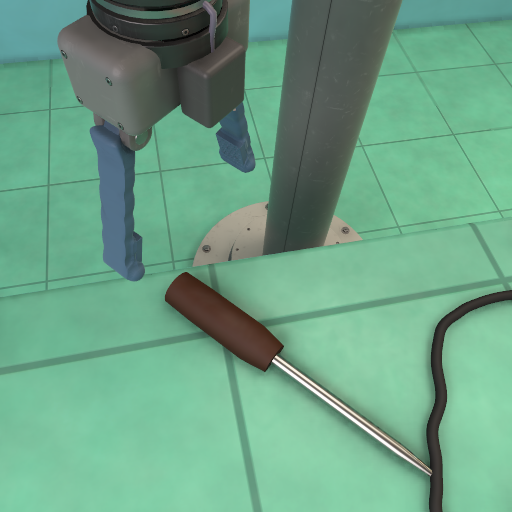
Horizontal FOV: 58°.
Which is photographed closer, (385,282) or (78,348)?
(78,348)

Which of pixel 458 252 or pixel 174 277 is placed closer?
pixel 174 277

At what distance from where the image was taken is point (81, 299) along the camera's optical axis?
45.6 centimetres

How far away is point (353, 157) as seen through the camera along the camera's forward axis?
1639mm

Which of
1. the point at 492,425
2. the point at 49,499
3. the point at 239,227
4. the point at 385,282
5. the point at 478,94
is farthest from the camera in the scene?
the point at 478,94

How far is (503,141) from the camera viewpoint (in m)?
1.719

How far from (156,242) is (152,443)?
106.5 cm

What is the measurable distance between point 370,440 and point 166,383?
0.185 m

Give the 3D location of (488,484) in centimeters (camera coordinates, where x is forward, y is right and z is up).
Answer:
(38.7, 19.4, -19.0)

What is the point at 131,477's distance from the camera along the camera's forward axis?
37.7cm

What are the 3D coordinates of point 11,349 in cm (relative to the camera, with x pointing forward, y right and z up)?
(42.7, -22.4, -8.6)

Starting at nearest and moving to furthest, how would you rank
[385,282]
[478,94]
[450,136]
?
[385,282] < [450,136] < [478,94]

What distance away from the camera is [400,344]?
44.8 cm

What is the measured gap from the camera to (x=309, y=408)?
1.352 feet

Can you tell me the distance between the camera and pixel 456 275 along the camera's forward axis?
49.2cm

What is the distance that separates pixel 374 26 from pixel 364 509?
0.562 metres

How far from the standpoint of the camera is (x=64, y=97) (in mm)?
1725

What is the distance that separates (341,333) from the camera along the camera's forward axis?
0.451 m

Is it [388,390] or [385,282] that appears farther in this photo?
[385,282]

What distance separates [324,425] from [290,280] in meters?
0.145

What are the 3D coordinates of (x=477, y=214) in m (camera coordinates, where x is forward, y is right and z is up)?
(1.533, 0.731, 0.137)

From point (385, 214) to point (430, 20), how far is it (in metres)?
1.109

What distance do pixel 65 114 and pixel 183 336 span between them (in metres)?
1.504
